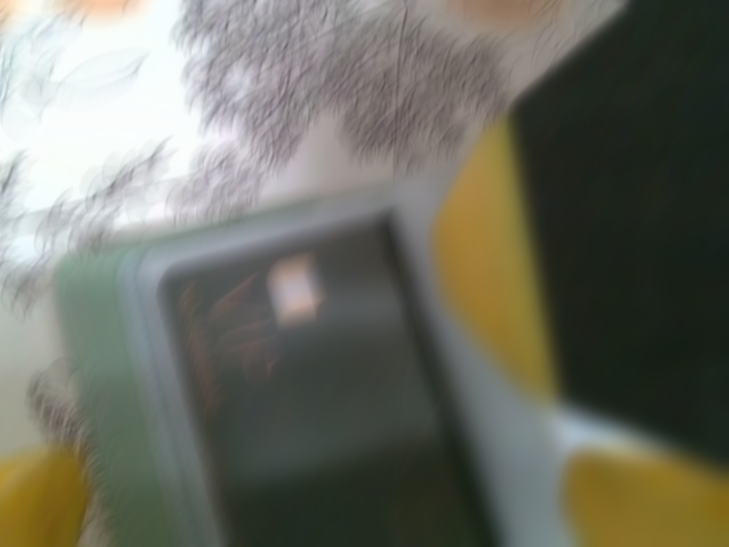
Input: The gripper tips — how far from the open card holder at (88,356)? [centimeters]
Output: 6 cm
